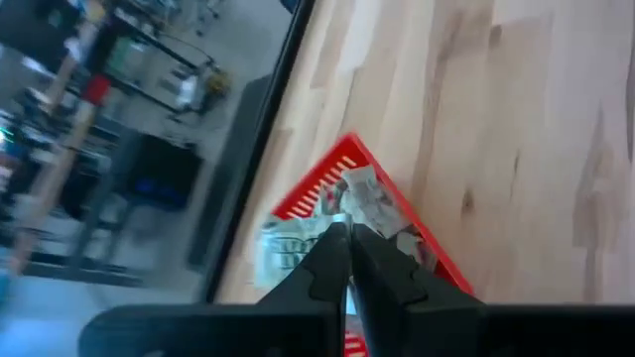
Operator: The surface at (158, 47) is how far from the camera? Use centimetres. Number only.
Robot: 301.4
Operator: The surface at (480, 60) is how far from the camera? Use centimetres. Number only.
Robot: 25.9
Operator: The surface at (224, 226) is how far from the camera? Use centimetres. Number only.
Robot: 40.3
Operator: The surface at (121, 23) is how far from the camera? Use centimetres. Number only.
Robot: 263.8
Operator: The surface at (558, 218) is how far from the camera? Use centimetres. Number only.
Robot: 18.7
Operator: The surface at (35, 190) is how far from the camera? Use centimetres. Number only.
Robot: 240.9
